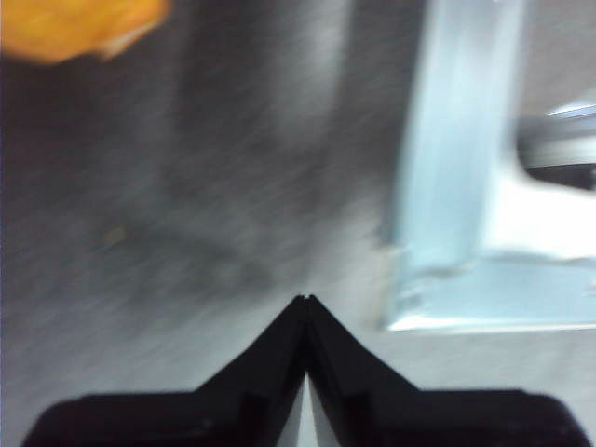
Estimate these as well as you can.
[INFO] sensor-to-yellow-orange ridged vegetable distance (cm): 8.1
[INFO] offset from gripper axis to the yellow-orange ridged vegetable (cm): 4.5 to the left, then 7.8 up
